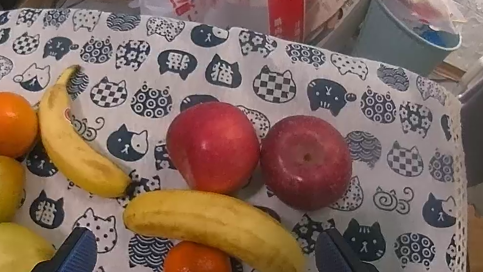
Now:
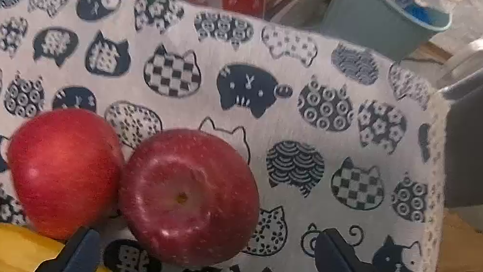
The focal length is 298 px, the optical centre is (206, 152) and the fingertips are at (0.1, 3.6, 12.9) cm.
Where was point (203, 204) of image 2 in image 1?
[324, 159]
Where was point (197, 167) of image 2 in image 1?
[318, 135]
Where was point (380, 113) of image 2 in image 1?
[413, 110]
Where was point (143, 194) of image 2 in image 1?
[283, 155]
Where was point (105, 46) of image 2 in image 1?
[223, 65]
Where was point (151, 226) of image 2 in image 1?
[291, 176]
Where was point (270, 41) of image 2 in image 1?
[337, 63]
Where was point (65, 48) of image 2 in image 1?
[187, 65]
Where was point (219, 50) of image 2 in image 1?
[307, 69]
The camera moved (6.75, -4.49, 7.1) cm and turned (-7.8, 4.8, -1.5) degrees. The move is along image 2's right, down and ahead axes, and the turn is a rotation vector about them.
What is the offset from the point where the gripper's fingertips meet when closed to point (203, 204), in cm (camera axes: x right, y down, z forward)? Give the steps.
Match in image 1: (324, 159)
Lens distortion: too large to triangulate
Depth ~ 13.2 cm
Right of the camera = (x - centre x) * depth / focal length = (203 - 206) * 13.2 / 298 = -0.1 cm
Down from the camera = (y - centre y) * depth / focal length = (204 - 152) * 13.2 / 298 = 2.3 cm
Offset = (right, down, depth) - fingertips = (-0.1, 2.3, 13.2) - (0.1, 3.6, 12.9) = (-0.2, -1.3, 0.3) cm
Would the fingertips close on that exact spot? maybe
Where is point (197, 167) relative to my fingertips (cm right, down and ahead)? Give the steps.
Match in image 1: (318, 135)
Lens distortion: too large to triangulate
Depth ~ 13.6 cm
Right of the camera = (x - centre x) * depth / focal length = (197 - 206) * 13.6 / 298 = -0.4 cm
Down from the camera = (y - centre y) * depth / focal length = (167 - 152) * 13.6 / 298 = 0.7 cm
Offset = (right, down, depth) - fingertips = (-0.4, 0.7, 13.6) - (0.1, 3.6, 12.9) = (-0.5, -2.9, 0.7) cm
Would the fingertips close on that exact spot? no
